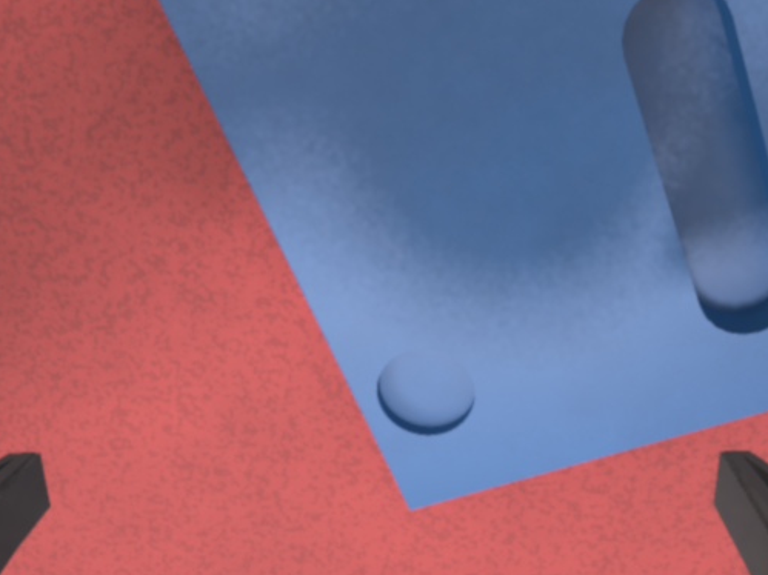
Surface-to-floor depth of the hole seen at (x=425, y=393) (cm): 0.4 centimeters
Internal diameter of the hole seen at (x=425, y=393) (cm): 2.4 centimeters
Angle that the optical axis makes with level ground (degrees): 66°
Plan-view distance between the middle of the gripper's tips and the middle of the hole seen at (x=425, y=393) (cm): 2.6 centimeters
